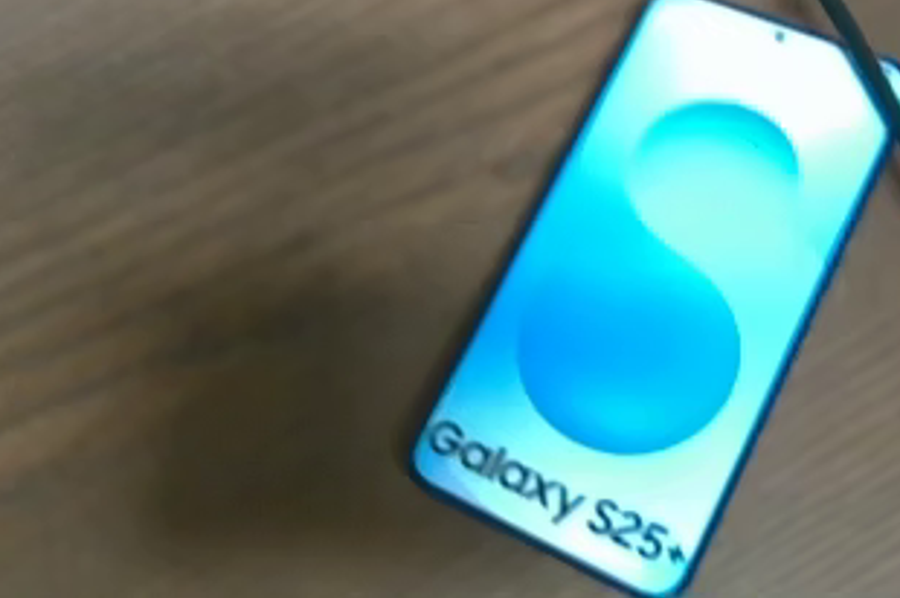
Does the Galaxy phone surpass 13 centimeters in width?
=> No.
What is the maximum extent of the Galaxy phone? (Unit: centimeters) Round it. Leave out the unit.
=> 15
